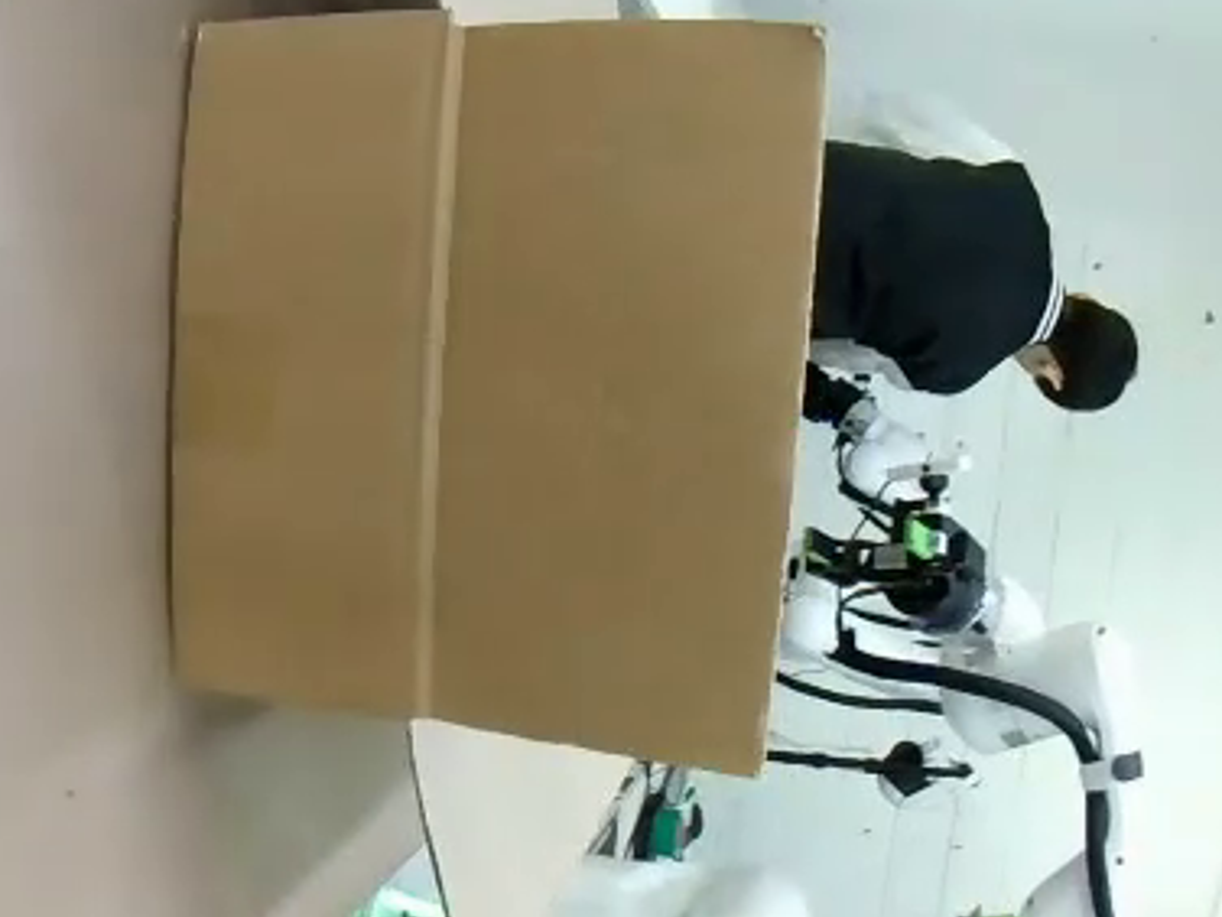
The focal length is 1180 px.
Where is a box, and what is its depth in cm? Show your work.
Location: (498, 261)
Edge pixels: (459, 724), (513, 27)
Span in the image = sqrt((513 - 459)^2 + (724 - 27)^2) = 699 px
Actual span ≈ 23.8 cm
Depth = focal length * actual span / span in the image = 1180 * 23.8 / 699 = 40.2 cm
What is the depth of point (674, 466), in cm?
37.1
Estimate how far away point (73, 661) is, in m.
0.378
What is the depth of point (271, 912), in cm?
55.0
